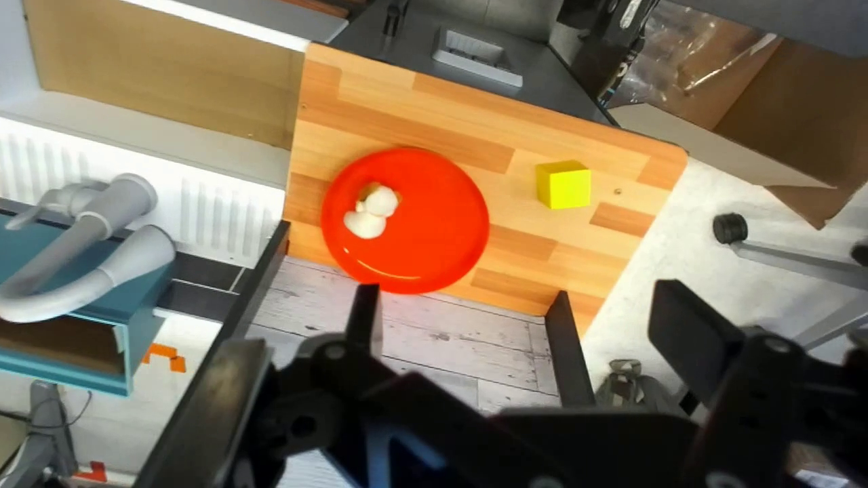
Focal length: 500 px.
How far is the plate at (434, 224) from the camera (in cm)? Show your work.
Physical span ~ 18.6 cm
Edge pixels: (324, 241), (485, 201)
Span in pixels = sqrt((485 - 324)**2 + (241 - 201)**2) = 166 px
Depth = focal length * physical span / span in pixels = 500 * 18.6 / 166 = 56.0 cm
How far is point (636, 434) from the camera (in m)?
0.091
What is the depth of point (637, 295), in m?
1.198
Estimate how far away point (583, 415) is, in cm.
9.6
